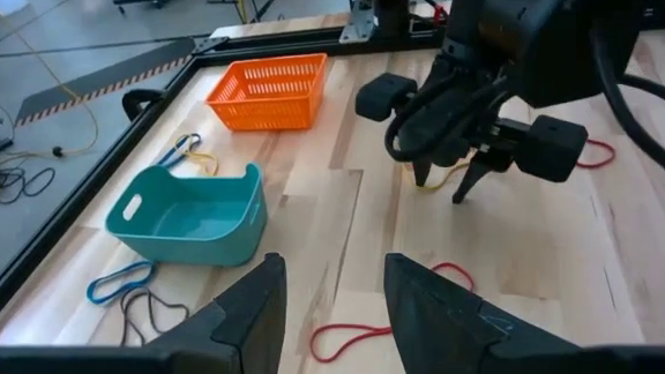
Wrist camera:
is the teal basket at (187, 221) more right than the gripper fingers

no

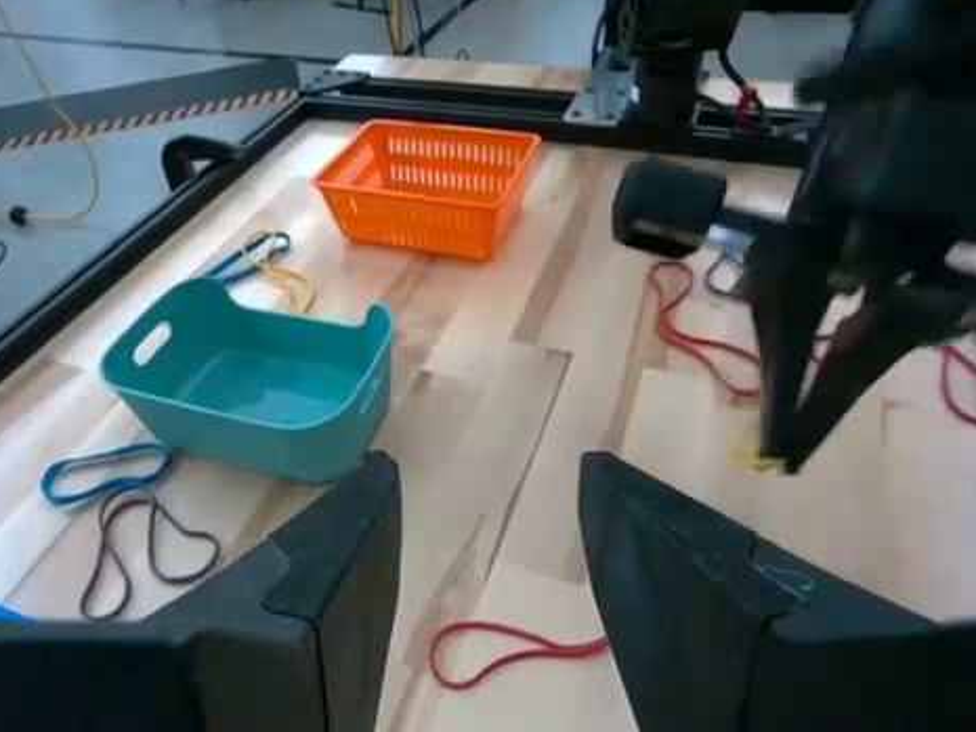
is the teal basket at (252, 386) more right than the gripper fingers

no

